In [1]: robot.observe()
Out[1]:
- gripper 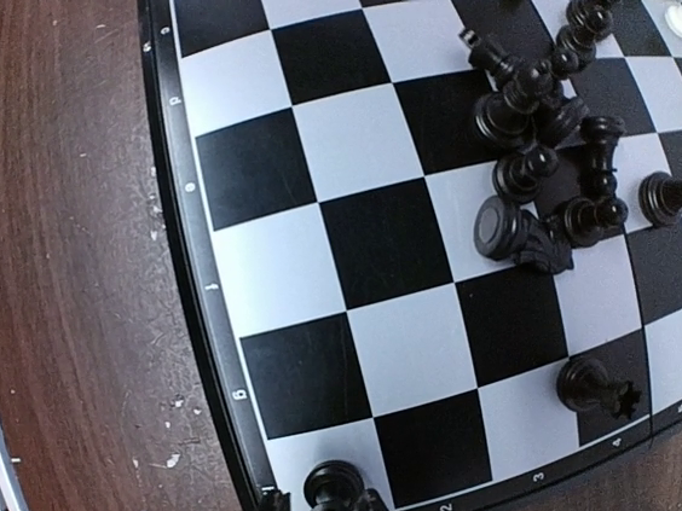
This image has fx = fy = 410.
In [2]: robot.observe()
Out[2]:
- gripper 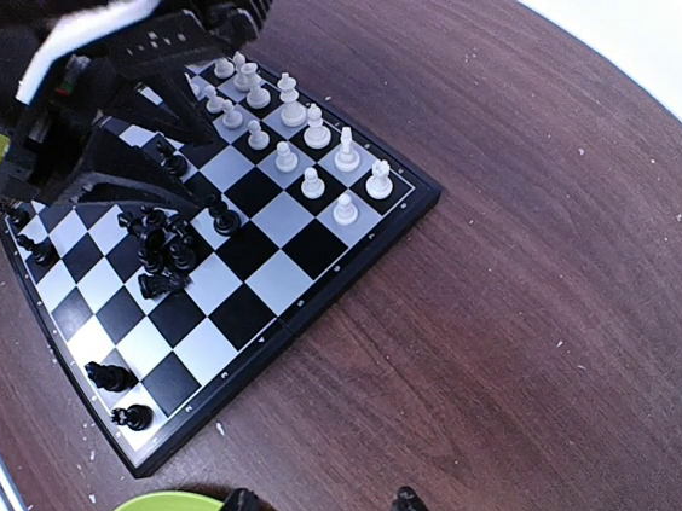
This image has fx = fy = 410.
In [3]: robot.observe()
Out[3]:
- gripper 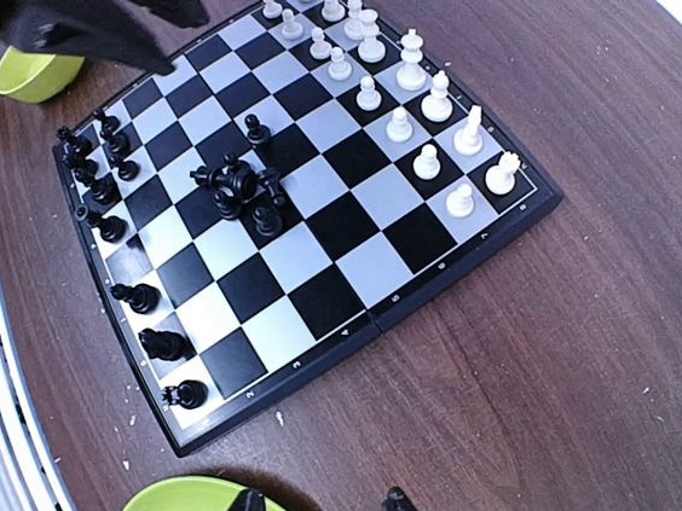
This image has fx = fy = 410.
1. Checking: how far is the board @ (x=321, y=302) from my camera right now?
about 22.7 centimeters
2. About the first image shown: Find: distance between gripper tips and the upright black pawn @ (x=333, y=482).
about 1.0 centimeters
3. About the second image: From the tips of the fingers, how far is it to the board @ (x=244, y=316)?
about 17.2 centimeters
